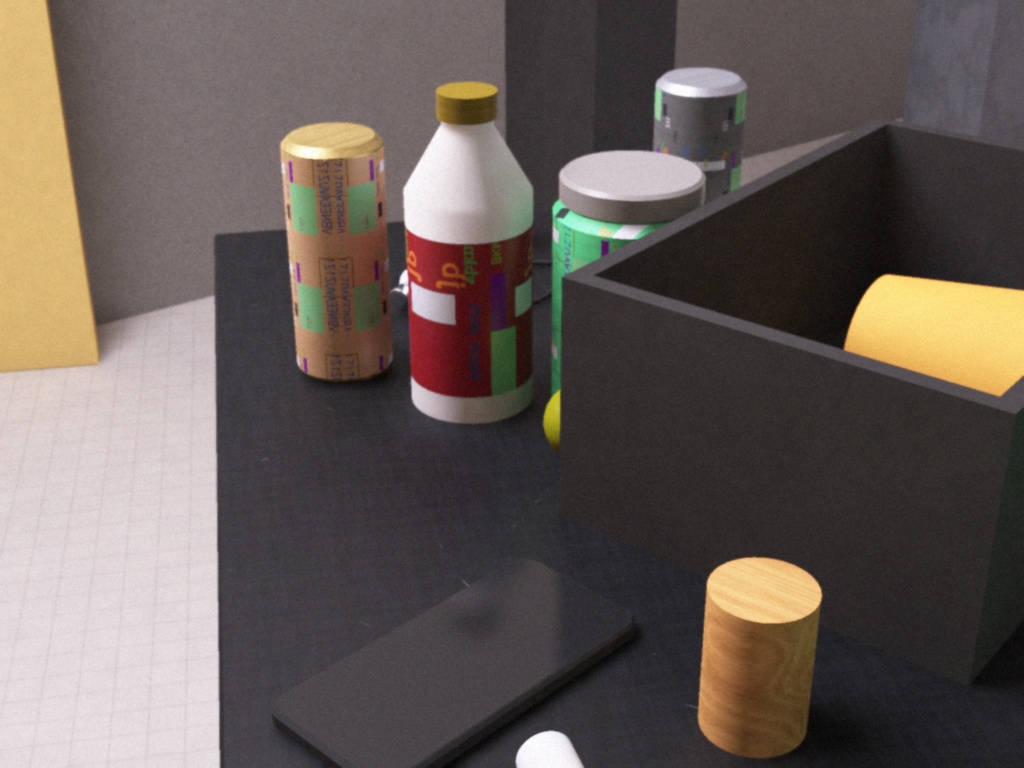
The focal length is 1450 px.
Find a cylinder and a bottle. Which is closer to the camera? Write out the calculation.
Cylinder: at (758, 656), depth ~ 50.9 cm
Bottle: at (469, 266), depth ~ 71.8 cm
Compare the depths: 50.9 < 71.8
Answer: cylinder
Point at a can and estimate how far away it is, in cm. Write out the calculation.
Location: (338, 251)
Edges: (331, 123), (342, 383)
Size in the image = sqrt((342 - 331)**2 + (383 - 123)**2) = 260 px
Real size ~ 14.0 cm
Distance from the camera = focal length * real size / size in the image = 1450 * 14.0 / 260 = 78.1 cm
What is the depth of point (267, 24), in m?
2.950
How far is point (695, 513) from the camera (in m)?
0.623
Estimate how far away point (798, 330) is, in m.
0.804
